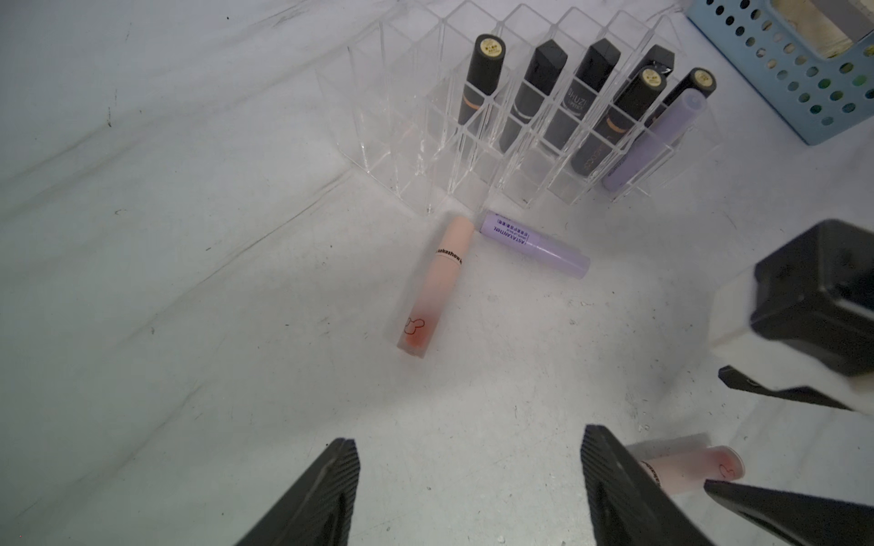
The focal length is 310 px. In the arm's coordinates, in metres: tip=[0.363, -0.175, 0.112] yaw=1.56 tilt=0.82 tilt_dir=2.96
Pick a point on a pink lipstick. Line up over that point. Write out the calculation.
Pink lipstick: pixel (434, 289)
Spot straight below the gripper: (424, 419)
Offset right in the image ≈ 0.003 m
Offset up in the image ≈ 0.072 m
Image right, in the arm's axes = (cos(yaw), sin(yaw)) = (cos(1.56), sin(1.56)) = (0.011, 1.000)
Image up, in the arm's axes = (-sin(yaw), cos(yaw)) = (-1.000, 0.011)
Move = offset right × image right + offset up × image up = 0.003 × (0.011, 1.000) + 0.072 × (-1.000, 0.011) = (-0.072, 0.004) m
Goal = tip + move = (0.363, -0.175) + (-0.072, 0.004) = (0.291, -0.171) m
Distance to move = √((-0.072)² + 0.004²) = 0.072 m
Lined up before the move (within 0.02 m)? 0.072 ≥ 0.02, so no
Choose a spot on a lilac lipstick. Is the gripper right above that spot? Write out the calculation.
Lilac lipstick: pixel (535, 244)
Spot straight below the gripper: (424, 419)
Offset right in the image ≈ 0.073 m
Offset up in the image ≈ 0.104 m
Image right, in the arm's axes = (cos(yaw), sin(yaw)) = (cos(1.56), sin(1.56)) = (0.011, 1.000)
Image up, in the arm's axes = (-sin(yaw), cos(yaw)) = (-1.000, 0.011)
Move = offset right × image right + offset up × image up = 0.073 × (0.011, 1.000) + 0.104 × (-1.000, 0.011) = (-0.103, 0.074) m
Goal = tip + move = (0.363, -0.175) + (-0.103, 0.074) = (0.260, -0.101) m
Distance to move = √((-0.103)² + 0.074²) = 0.127 m
Lined up (within 0.02 m)? 0.127 ≥ 0.02, so no
